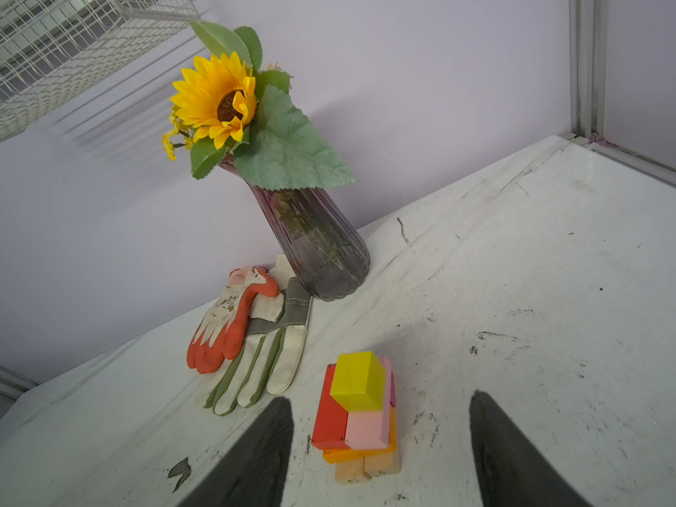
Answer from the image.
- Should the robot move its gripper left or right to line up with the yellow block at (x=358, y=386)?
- left
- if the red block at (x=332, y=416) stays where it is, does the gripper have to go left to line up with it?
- yep
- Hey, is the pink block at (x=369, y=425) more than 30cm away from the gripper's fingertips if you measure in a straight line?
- nope
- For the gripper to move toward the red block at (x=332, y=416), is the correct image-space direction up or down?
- down
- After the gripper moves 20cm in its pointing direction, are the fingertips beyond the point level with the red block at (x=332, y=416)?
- yep
